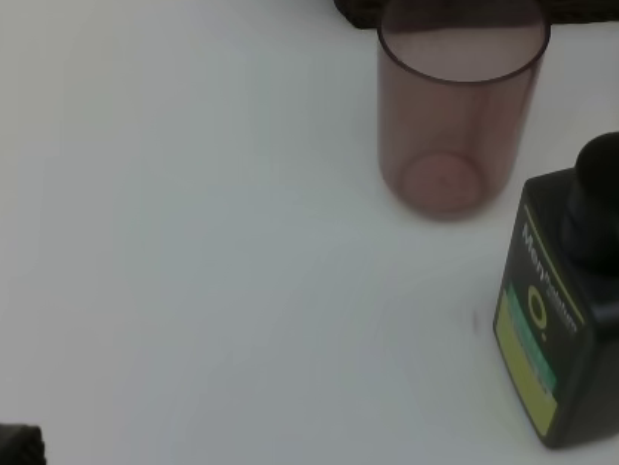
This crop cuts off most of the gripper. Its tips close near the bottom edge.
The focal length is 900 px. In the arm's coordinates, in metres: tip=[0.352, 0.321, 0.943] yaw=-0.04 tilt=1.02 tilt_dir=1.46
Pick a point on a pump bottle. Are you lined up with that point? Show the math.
Pump bottle: pixel (593, 315)
Spot straight below the gripper: below the picture
Gap right in the picture: about 0.094 m
Gap up in the picture: about 0.087 m
Picture right, in the arm's axes = (cos(yaw), sin(yaw)) = (cos(-0.04), sin(-0.04)) = (0.999, -0.040)
Picture up, in the arm's axes = (-sin(yaw), cos(yaw)) = (0.040, 0.999)
Move = gap right * picture right + gap up * picture up = 0.094 * (0.999, -0.040) + 0.087 * (0.040, 0.999) = (0.097, 0.083) m
Goal = tip + move = (0.352, 0.321) + (0.097, 0.083) = (0.449, 0.404) m
Length of the move = sqrt(0.097^2 + 0.083^2) = 0.128 m
Lined up (within 0.02 m)? 0.128 >= 0.02, so no
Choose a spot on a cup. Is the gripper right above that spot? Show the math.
Cup: pixel (457, 88)
Spot straight below the gripper: below the picture
Gap right in the picture: about 0.066 m
Gap up in the picture: about 0.189 m
Picture right, in the arm's axes = (cos(yaw), sin(yaw)) = (cos(-0.04), sin(-0.04)) = (0.999, -0.040)
Picture up, in the arm's axes = (-sin(yaw), cos(yaw)) = (0.040, 0.999)
Move = gap right * picture right + gap up * picture up = 0.066 * (0.999, -0.040) + 0.189 * (0.040, 0.999) = (0.073, 0.186) m
Goal = tip + move = (0.352, 0.321) + (0.073, 0.186) = (0.425, 0.507) m
Length of the move = sqrt(0.073^2 + 0.186^2) = 0.200 m
Lined up (within 0.02 m)? 0.200 >= 0.02, so no
